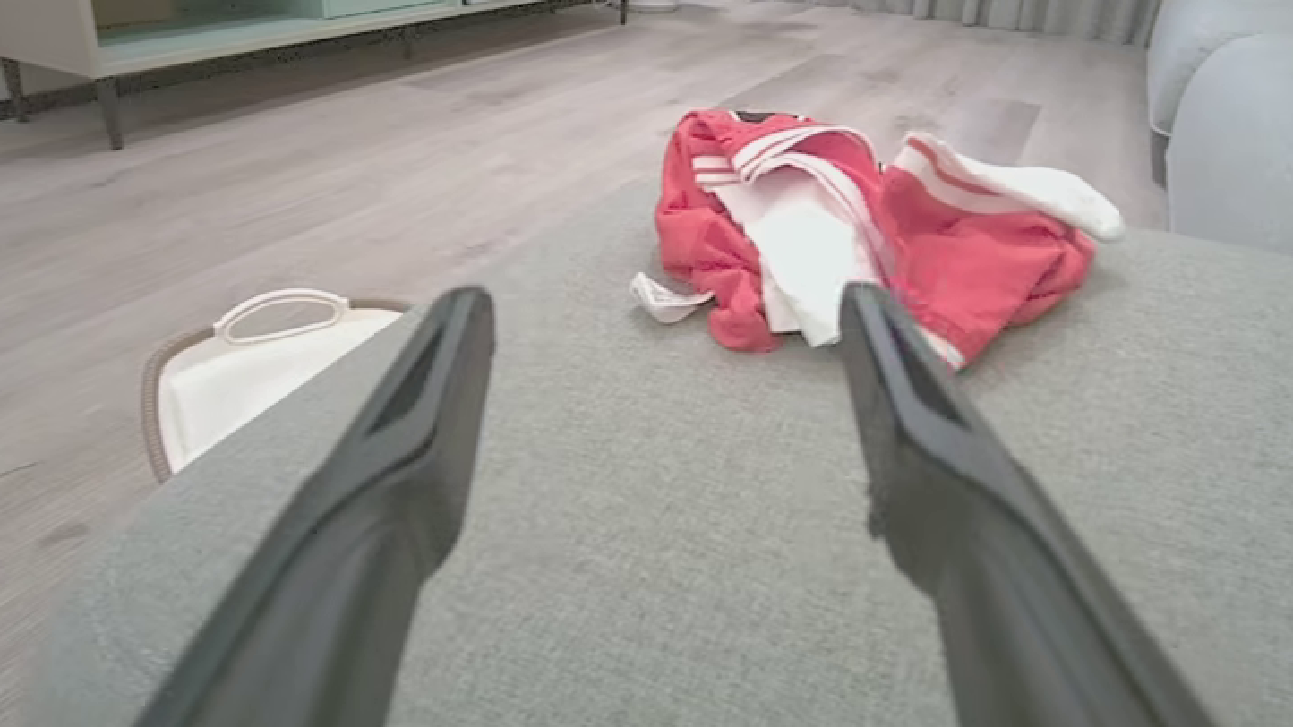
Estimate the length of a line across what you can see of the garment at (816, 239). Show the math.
Real size ≈ 18.4 cm
Edges: (656, 216), (1082, 279)
Size in pixels = √((1082 - 656)² + (279 - 216)²) = 431 px
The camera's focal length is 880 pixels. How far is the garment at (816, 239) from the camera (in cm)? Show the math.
Distance from the camera = focal length · real size / size in pixels = 880 · 18.4 / 431 = 37.6 cm
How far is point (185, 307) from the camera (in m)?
1.117
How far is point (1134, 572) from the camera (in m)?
0.244
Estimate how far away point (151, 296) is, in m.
1.139
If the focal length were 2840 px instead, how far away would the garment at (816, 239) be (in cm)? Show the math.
Distance from the camera = focal length · real size / size in pixels = 2840 · 18.4 / 431 = 121.2 cm
